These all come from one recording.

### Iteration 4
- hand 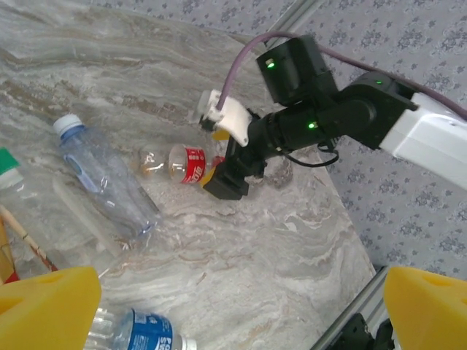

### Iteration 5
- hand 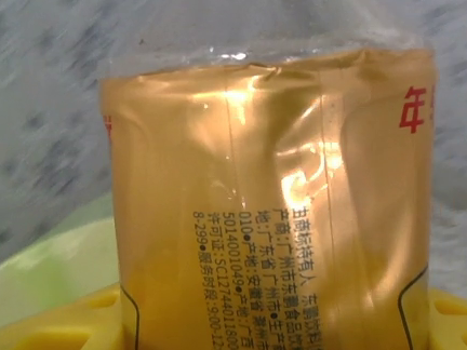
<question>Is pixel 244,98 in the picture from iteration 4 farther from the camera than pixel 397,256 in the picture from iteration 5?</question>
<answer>yes</answer>
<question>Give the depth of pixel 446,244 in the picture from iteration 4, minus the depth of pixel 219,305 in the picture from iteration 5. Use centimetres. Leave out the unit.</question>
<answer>59.1</answer>
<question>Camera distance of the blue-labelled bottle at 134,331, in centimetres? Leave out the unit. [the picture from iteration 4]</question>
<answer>29.5</answer>
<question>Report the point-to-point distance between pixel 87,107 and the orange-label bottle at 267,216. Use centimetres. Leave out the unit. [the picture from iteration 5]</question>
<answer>29.3</answer>
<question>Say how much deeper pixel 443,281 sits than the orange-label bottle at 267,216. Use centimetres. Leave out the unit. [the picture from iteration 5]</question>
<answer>48.5</answer>
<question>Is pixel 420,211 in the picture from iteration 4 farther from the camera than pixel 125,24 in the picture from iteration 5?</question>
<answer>yes</answer>
